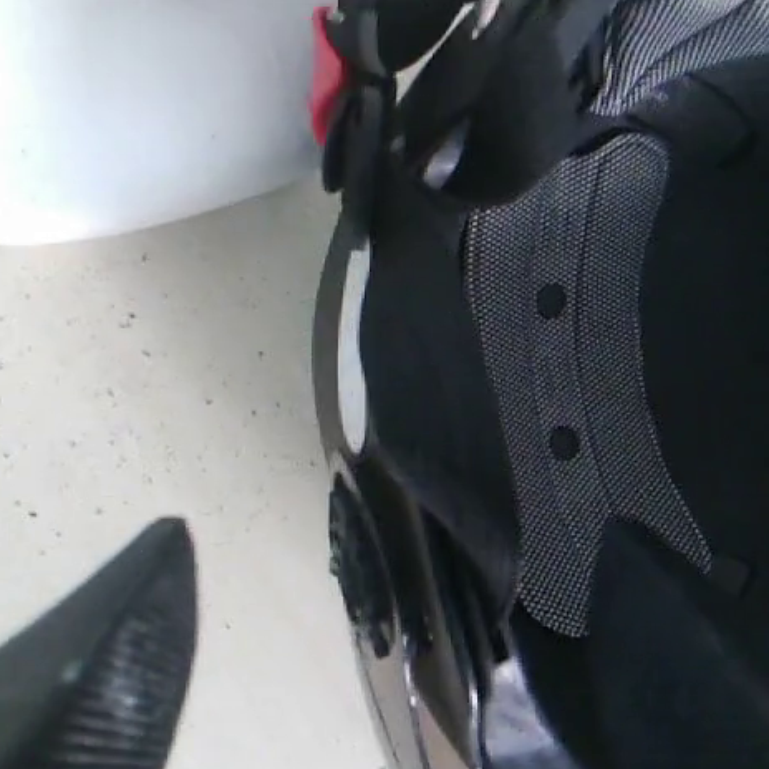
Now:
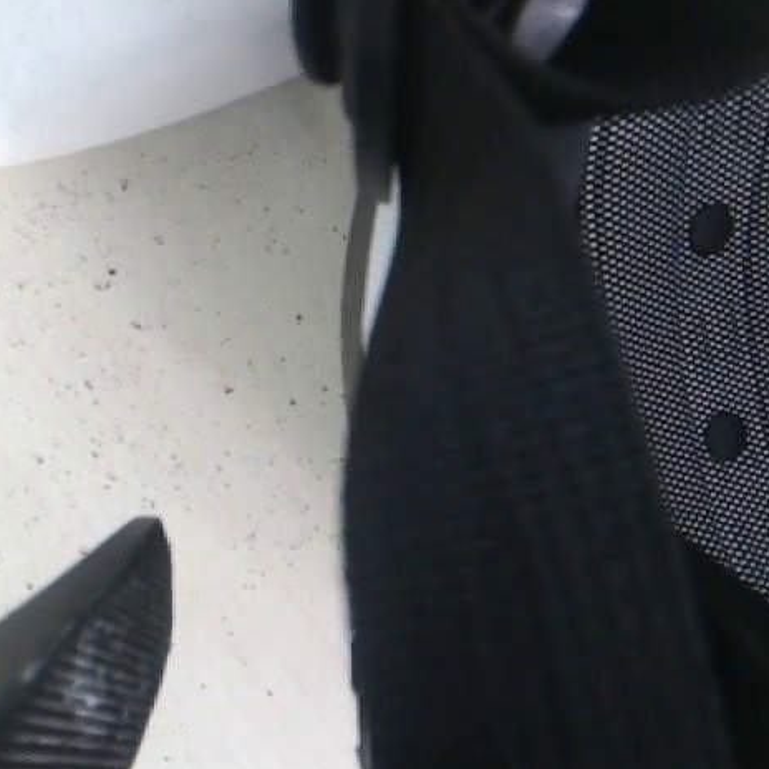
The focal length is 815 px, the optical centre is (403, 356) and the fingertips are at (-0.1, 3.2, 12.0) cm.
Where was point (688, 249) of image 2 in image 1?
[536, 313]
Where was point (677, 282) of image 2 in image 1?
[529, 335]
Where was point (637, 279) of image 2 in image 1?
[502, 330]
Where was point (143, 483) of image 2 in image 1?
[144, 464]
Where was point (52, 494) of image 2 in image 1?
[79, 468]
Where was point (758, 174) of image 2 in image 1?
[580, 266]
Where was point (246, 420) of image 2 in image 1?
[220, 423]
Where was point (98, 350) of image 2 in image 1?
[118, 369]
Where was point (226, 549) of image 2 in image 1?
[202, 515]
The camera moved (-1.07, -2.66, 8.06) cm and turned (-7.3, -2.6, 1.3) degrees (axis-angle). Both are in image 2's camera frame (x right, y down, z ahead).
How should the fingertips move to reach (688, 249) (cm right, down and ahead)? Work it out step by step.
In image 1: (536, 313)
Lens distortion: small
Without the rotation = (536, 313) rotated by (7.3, 2.6, -1.3) degrees = (574, 203)
Disparity in x = 574 − 688 = -114 px
Pixels from centre = 574 − 403 = 171 px
Depth = (focal length × move right − pixels from centre × move ahead) ÷ disparity = (815 × (-1.07) − 171 × 8.06) ÷ (-114) = (-872.05 − 1378.26) ÷ (-114) = -2250.31 ÷ (-114) = 19.7 cm
Right of the camera = (x − centre x) × depth ÷ focal length = (688 − 403) × 19.7 ÷ 815 = 6.9 cm
Down from the camera = (y − centre y) × depth ÷ focal length = (249 − 356) × 19.7 ÷ 815 = -2.6 cm
Offset = (right, down, depth) − fingertips = (6.9, -2.6, 19.7) − (-0.1, 3.2, 12.0) = (7.0, -5.8, 7.7) cm
Would closing now pinch that exact spot? no
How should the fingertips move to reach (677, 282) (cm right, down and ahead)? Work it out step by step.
In image 1: (529, 335)
Lens distortion: small
Without the rotation = (529, 335) rotated by (7.3, 2.6, -1.3) degrees = (567, 226)
Disparity in x = 567 − 677 = -110 px
Pixels from centre = 567 − 403 = 164 px
Depth = (focal length × move right − pixels from centre × move ahead) ÷ disparity = (815 × (-1.07) − 164 × 8.06) ÷ (-110) = (-872.05 − 1321.84) ÷ (-110) = -2193.89 ÷ (-110) = 19.9 cm
Right of the camera = (x − centre x) × depth ÷ focal length = (677 − 403) × 19.9 ÷ 815 = 6.7 cm
Down from the camera = (y − centre y) × depth ÷ focal length = (282 − 356) × 19.9 ÷ 815 = -1.8 cm
Offset = (right, down, depth) − fingertips = (6.7, -1.8, 19.9) − (-0.1, 3.2, 12.0) = (6.8, -5.0, 7.9) cm
Would closing now pinch that exact spot? no
